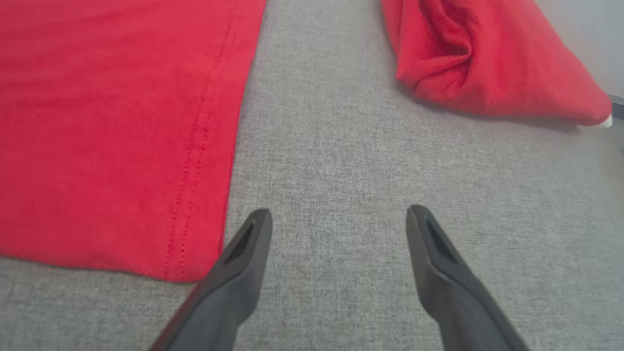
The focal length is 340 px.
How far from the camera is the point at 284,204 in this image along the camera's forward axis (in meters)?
0.141

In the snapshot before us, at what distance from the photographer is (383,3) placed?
231 mm

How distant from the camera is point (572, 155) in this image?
203mm

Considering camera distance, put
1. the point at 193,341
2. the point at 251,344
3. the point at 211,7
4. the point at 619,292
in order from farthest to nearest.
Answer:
the point at 211,7 > the point at 619,292 > the point at 251,344 > the point at 193,341

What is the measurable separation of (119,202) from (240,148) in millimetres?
51

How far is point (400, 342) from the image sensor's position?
0.122 metres

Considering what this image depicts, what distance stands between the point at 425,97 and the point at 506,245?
8.8cm

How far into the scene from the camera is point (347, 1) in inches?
9.54

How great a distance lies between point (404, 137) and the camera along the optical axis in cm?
17.5

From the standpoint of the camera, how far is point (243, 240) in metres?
0.093

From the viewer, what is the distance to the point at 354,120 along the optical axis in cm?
17.4

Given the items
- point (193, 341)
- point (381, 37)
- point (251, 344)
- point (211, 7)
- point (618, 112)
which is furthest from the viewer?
point (618, 112)

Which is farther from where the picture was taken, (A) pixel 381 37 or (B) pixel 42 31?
(A) pixel 381 37

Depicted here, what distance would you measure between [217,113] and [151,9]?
84 millimetres

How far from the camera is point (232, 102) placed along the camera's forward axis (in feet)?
0.515

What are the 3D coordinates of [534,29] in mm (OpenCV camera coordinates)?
(135, -89, 197)

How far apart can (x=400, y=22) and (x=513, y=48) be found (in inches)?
2.69

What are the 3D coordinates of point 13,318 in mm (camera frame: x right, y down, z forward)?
(-94, 45, 107)

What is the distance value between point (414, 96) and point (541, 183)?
0.284 feet

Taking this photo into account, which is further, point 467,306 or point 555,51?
point 555,51

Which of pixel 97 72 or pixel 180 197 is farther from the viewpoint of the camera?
pixel 97 72

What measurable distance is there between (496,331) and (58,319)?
12.7cm

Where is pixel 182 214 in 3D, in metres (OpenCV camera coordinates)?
(-0.048, 0.015, 0.127)
